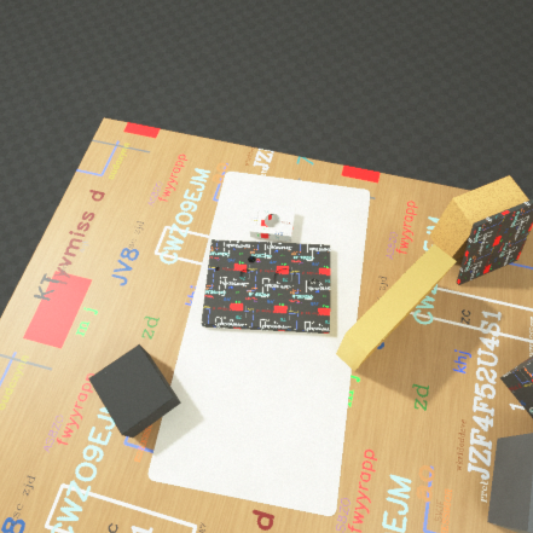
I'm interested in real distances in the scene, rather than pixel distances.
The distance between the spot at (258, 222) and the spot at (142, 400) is 11.6 inches.
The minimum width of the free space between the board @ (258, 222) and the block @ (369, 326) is 6.3 inches.
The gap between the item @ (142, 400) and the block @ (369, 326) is 8.3 inches.
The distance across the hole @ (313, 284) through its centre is 0.7 inches.
